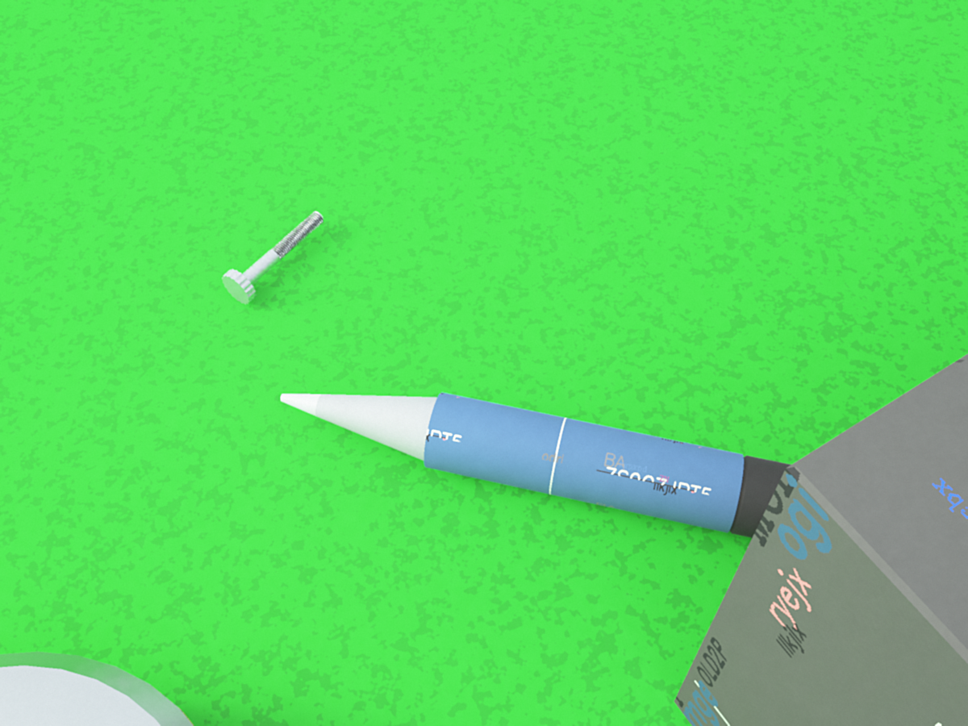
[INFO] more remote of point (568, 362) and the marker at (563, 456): Point (568, 362)
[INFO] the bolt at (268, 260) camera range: 0.274 metres
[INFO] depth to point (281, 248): 0.277 metres
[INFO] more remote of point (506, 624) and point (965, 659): Point (506, 624)
